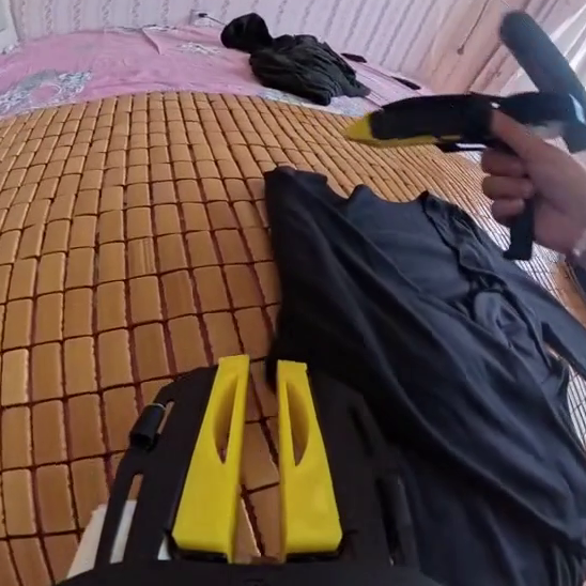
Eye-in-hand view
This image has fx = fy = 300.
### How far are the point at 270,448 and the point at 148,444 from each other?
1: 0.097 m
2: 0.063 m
1

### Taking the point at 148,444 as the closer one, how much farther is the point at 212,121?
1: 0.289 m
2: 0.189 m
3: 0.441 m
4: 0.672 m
1

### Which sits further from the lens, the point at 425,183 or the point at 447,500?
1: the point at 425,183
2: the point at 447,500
1

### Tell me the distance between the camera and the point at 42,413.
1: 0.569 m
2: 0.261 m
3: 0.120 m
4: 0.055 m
3

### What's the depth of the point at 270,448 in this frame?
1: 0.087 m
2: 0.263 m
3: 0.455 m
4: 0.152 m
4

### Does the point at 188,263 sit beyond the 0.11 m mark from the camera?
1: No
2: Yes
2

